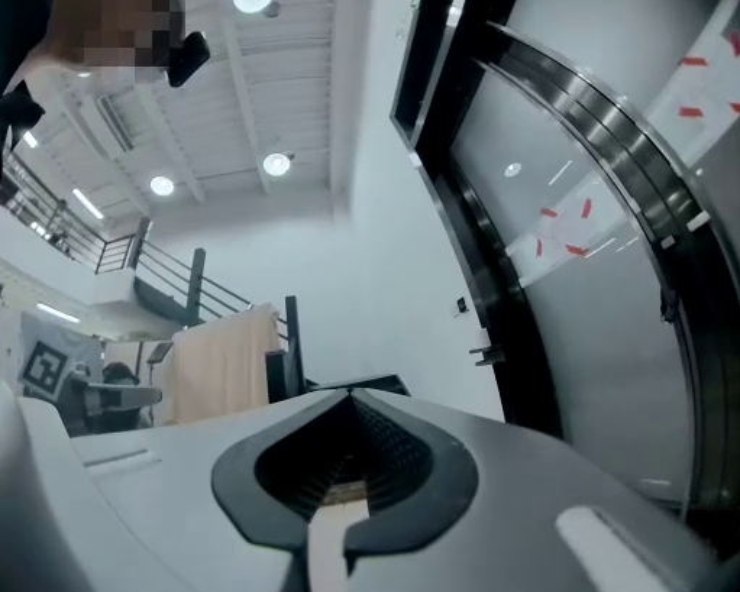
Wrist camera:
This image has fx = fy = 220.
which is nearer, the spot at column 314, row 333 or the spot at column 484, row 336
Format: JSON Answer: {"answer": "spot at column 484, row 336"}
which is nearer, the spot at column 213, row 401 or the spot at column 210, row 122
Format: JSON Answer: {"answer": "spot at column 213, row 401"}
which is nearer, the spot at column 359, row 138 or the spot at column 299, row 252
Format: JSON Answer: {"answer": "spot at column 359, row 138"}
Does the gap between the lens and the spot at column 342, row 229 exceed 2 meters? Format: JSON Answer: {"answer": true}
